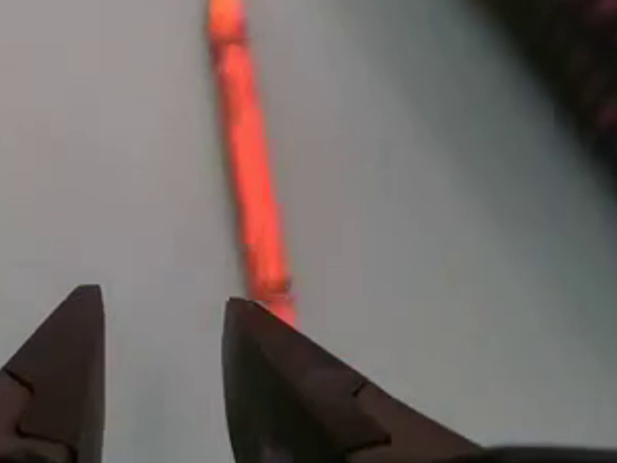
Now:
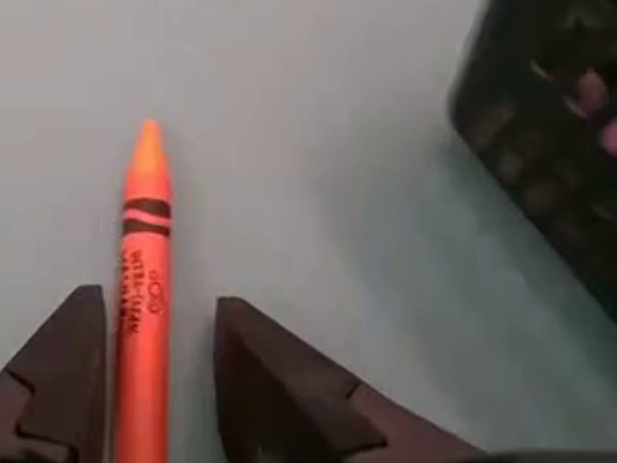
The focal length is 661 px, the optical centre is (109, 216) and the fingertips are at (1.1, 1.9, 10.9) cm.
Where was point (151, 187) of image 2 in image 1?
[232, 29]
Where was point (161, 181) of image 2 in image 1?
[240, 22]
